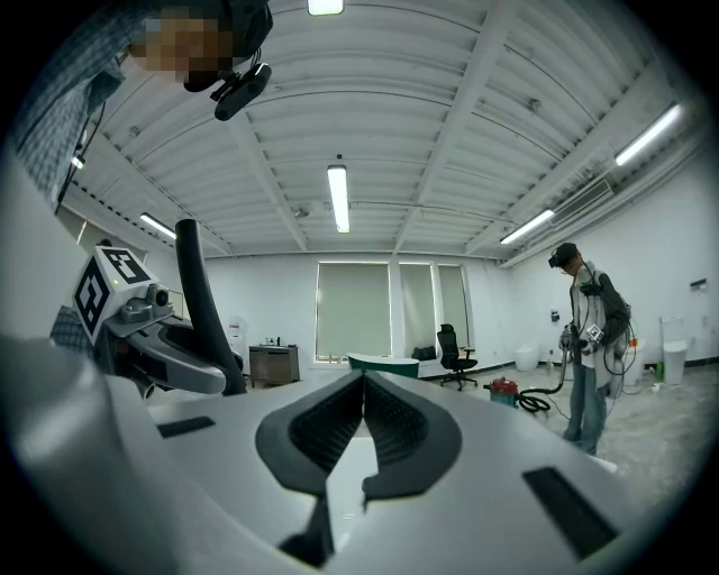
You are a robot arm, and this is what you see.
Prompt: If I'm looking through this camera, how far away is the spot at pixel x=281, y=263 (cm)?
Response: 351.9 cm

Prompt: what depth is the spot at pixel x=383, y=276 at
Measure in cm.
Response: 368.8 cm

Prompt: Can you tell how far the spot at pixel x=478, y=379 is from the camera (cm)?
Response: 272.1 cm

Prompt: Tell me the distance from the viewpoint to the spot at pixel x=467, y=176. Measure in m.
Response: 1.749 m

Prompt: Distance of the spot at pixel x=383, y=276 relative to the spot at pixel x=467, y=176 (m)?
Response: 2.456 m

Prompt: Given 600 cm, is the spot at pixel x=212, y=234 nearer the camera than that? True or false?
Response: True

